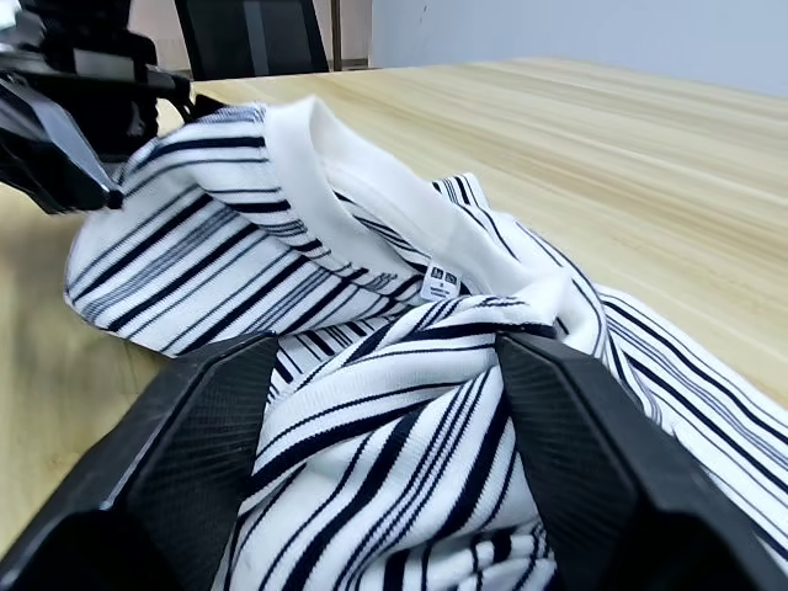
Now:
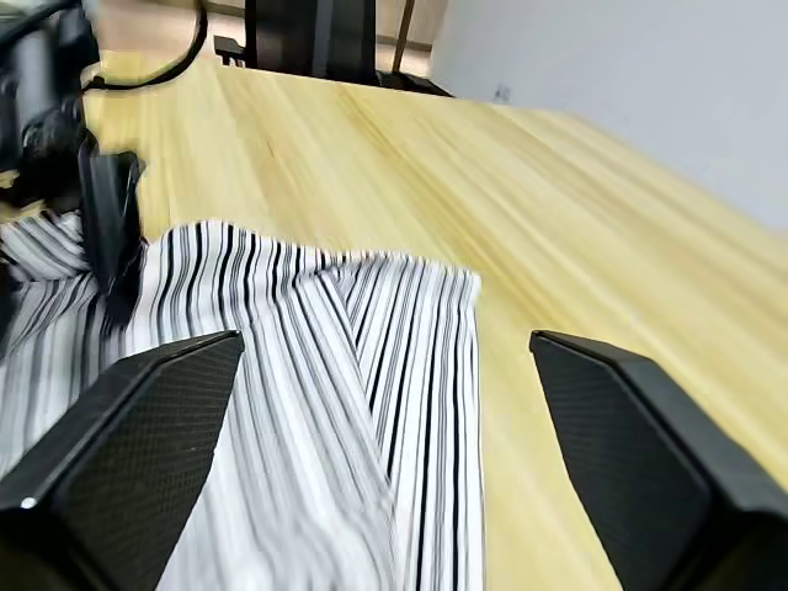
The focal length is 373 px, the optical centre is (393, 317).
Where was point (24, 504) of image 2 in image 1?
on the gripper
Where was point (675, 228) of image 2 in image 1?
[728, 118]
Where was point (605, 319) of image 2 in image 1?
[751, 205]
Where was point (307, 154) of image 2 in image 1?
hidden
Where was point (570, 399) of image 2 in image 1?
on the gripper
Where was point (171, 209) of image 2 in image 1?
hidden
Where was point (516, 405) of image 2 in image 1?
[755, 314]
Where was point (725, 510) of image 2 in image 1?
on the gripper
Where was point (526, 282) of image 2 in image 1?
[639, 189]
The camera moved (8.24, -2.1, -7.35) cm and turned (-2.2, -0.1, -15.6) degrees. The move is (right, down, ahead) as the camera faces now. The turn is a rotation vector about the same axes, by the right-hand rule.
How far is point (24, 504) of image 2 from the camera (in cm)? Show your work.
Same point in image 1: it moves with the camera, so can't triangulate
Depth ≈ 4.3 cm
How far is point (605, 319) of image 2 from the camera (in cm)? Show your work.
Same point in image 1: (751, 205)
Lens distortion: small
With the camera's turn undone = (751, 205) rotated by (2.2, 0.1, 15.6) degrees = (774, 291)
Shift in x = 774 − 605 = 169 px
Pixels from centre = 774 − 393 = 381 px
Depth = (focal length × move right − pixels from centre × move ahead) / shift = (373 × 8.24 − 381 × (-7.35)) / 169 = (3073.52 − (-2800.35)) / 169 = 5873.87 / 169 = 34.8 cm
